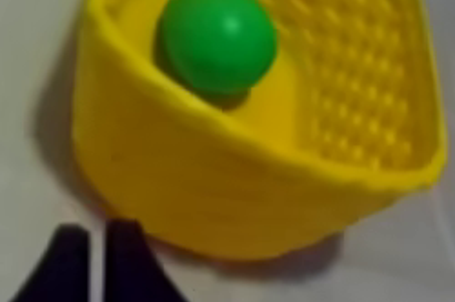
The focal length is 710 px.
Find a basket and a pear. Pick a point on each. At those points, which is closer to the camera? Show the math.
Basket: at (222, 175), depth ≈ 26.8 cm
Pear: at (215, 42), depth ≈ 36.3 cm
Comparison: 26.8 < 36.3
Closer to the camera: basket
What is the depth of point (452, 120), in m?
0.491
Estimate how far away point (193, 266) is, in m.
0.327
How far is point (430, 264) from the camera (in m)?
0.390
